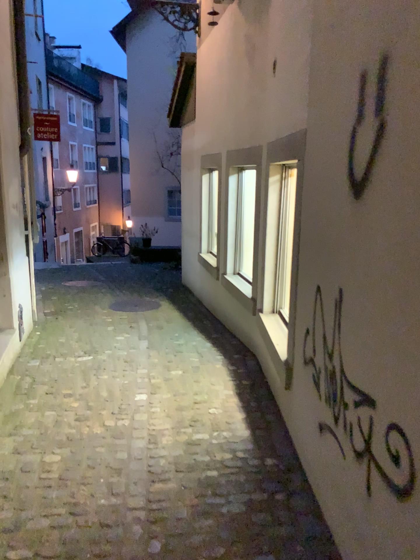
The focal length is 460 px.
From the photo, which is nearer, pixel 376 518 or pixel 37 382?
pixel 376 518

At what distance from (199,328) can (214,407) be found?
195 cm

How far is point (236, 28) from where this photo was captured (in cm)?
435

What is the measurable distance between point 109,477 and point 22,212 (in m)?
3.05

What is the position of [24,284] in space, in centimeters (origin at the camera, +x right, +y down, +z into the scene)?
(-176, 10, 440)

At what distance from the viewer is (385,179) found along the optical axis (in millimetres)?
1354

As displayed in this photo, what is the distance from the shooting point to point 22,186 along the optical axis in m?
4.48

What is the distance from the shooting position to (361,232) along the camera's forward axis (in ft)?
5.05

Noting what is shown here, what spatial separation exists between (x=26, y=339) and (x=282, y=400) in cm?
272

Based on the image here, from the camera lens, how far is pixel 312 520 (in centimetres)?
192

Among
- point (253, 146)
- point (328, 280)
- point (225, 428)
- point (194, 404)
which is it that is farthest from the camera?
point (253, 146)

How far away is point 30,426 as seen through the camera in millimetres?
2754

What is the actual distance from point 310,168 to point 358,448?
1.29 metres

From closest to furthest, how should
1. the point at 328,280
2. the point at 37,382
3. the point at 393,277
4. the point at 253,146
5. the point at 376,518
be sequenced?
the point at 393,277
the point at 376,518
the point at 328,280
the point at 37,382
the point at 253,146

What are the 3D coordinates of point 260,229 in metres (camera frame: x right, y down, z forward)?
(0.44, -0.38, 3.92)

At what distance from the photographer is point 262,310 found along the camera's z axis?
151 inches

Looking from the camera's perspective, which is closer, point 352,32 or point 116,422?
point 352,32

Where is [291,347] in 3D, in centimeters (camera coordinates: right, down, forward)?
(47, 43, 265)

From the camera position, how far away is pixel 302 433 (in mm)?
2322

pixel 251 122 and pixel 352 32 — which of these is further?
pixel 251 122

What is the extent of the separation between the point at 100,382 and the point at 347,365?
226 centimetres

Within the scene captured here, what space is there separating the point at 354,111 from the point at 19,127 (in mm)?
3662

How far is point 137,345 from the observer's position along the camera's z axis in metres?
4.36
